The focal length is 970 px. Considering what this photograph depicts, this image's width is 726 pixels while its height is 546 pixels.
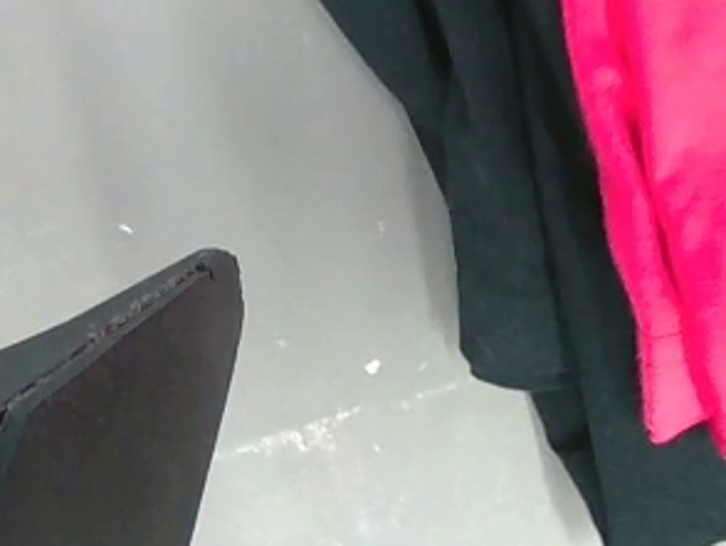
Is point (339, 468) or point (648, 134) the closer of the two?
point (648, 134)

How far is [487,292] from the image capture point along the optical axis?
0.223m

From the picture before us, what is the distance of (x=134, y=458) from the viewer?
11.7 centimetres

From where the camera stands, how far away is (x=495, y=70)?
20.7cm

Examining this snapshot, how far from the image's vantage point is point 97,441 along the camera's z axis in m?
0.108

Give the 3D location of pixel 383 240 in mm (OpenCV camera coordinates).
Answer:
(5, -8, 235)

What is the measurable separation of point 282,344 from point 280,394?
0.48 inches

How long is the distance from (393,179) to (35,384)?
14.1 centimetres

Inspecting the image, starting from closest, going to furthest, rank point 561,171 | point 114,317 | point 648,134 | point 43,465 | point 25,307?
point 43,465 → point 114,317 → point 648,134 → point 561,171 → point 25,307

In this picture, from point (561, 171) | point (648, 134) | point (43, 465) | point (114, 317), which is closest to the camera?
point (43, 465)

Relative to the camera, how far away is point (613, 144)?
0.190 metres

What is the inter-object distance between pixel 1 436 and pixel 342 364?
0.506ft

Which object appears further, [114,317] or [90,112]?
[90,112]

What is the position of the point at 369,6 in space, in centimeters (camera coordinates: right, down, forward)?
(0.1, -5.9, 20.9)

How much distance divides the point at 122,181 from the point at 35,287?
0.101ft

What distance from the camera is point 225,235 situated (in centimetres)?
23.2

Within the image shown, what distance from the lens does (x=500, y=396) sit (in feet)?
0.811

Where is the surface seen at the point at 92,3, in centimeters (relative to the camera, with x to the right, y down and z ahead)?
(-5.9, -6.0, 21.7)

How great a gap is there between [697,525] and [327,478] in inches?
3.61

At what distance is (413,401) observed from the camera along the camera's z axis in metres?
0.246

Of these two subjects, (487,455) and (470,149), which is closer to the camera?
(470,149)

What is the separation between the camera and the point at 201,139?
226 millimetres
